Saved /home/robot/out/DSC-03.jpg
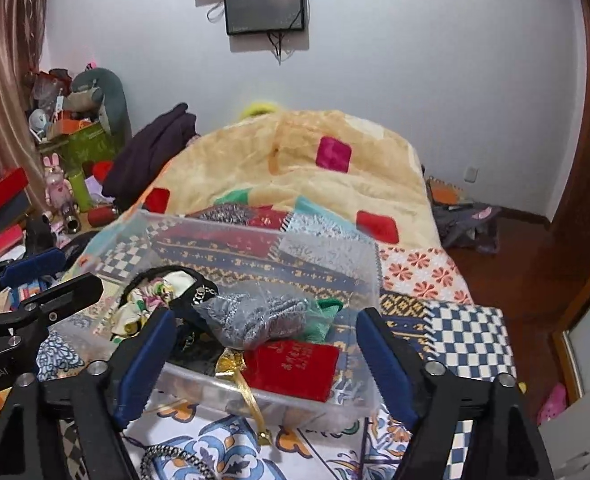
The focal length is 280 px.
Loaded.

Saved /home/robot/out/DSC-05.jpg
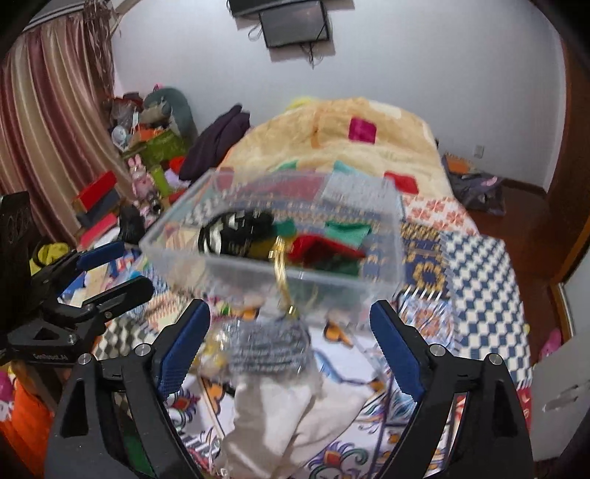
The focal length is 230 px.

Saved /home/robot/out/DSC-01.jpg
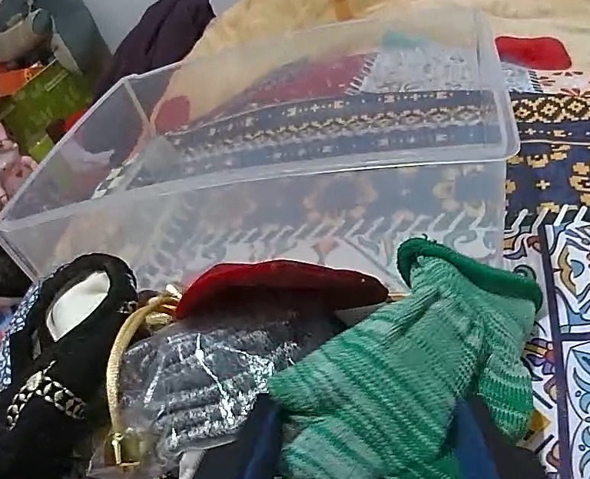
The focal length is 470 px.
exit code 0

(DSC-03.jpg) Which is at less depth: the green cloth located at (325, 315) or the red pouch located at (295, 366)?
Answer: Looks like the red pouch.
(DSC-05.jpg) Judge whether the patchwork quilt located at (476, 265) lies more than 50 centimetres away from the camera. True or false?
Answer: false
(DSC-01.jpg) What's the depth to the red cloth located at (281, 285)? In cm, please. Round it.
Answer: Depth: 16 centimetres.
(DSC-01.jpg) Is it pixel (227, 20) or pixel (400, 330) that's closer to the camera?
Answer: Pixel (400, 330) is closest.
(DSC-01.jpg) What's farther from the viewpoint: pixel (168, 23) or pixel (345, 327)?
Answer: Farther: pixel (168, 23)
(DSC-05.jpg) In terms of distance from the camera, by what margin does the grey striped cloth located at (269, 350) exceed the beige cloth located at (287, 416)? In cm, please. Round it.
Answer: 3 centimetres, approximately.
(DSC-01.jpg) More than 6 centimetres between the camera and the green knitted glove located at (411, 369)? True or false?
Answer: true
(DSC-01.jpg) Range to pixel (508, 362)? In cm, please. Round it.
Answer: Maybe 13 centimetres.
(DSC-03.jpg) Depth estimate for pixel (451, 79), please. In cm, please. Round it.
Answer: The camera is 114 centimetres from pixel (451, 79).
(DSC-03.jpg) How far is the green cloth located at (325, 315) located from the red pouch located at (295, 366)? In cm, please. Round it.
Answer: Best guess: 8 centimetres.
